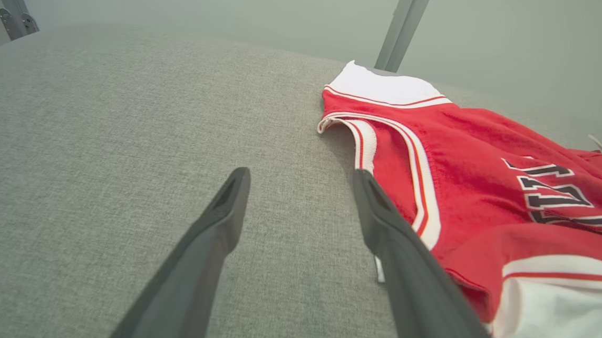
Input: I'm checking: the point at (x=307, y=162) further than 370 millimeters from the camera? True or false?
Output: False
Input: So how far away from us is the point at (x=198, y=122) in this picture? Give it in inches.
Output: The depth is 8.7 inches.
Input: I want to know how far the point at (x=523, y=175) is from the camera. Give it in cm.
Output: About 20.0 centimeters.
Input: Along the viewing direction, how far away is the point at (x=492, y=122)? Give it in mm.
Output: Looks like 264 millimeters.
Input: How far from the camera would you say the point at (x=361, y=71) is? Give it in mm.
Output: Looks like 359 millimeters.
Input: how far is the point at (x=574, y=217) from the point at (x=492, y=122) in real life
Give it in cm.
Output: 11.7 centimeters or so.
